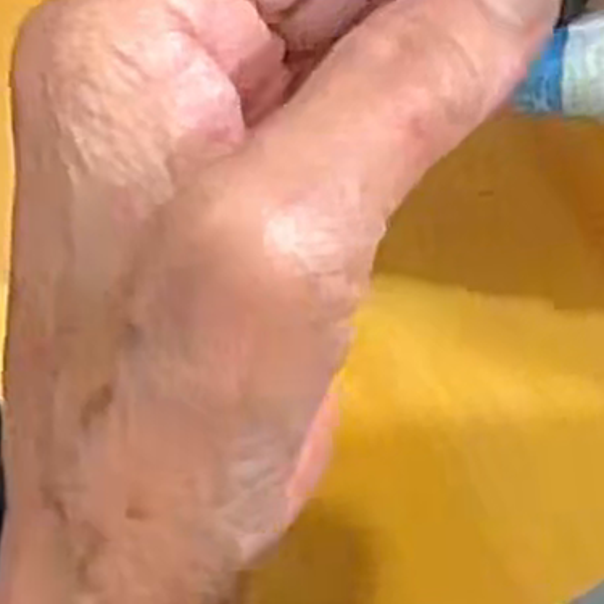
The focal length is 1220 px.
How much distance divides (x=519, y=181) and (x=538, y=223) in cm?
1.1

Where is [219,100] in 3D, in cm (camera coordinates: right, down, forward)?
(-1.1, -2.7, 16.6)

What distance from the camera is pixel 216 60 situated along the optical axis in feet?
0.558

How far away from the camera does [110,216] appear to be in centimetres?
15.6

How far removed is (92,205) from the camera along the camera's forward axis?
6.25 inches

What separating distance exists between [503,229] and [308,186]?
0.138m

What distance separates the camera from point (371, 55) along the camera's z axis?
6.14 inches

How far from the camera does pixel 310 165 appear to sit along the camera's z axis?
0.145m

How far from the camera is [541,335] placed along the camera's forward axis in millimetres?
277

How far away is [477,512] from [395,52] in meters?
0.152

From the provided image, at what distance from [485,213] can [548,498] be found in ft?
0.218

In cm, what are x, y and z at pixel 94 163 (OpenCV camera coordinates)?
(-2.6, -1.8, 15.9)

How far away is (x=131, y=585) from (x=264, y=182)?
0.057m

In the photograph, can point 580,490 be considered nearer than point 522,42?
No

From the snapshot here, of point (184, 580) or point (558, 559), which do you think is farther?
point (558, 559)

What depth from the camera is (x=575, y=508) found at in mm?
280

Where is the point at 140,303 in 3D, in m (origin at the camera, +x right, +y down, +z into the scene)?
(-0.019, 0.000, 0.152)

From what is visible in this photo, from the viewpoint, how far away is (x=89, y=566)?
0.542 feet

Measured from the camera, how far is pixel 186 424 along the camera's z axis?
154mm

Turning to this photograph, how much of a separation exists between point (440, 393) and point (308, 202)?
0.477 feet

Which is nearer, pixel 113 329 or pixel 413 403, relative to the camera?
pixel 113 329
